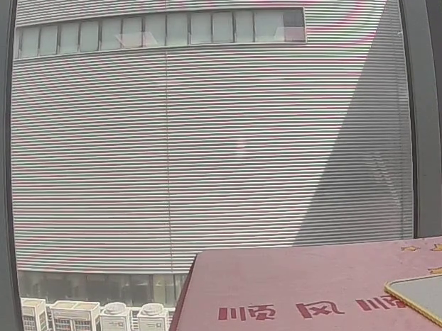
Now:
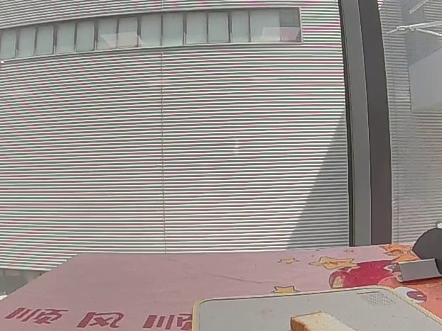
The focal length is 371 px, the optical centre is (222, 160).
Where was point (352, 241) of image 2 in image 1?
[415, 234]
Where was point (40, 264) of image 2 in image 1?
[108, 266]
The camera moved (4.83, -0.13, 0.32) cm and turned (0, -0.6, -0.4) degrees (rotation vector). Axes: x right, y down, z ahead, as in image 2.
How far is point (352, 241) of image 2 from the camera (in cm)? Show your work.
Same point in image 1: (415, 234)
Lens distortion: too large to triangulate
Depth ≈ 21.6 cm
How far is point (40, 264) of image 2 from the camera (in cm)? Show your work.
Same point in image 1: (108, 266)
Lens distortion: too large to triangulate
Depth ≈ 22.5 cm
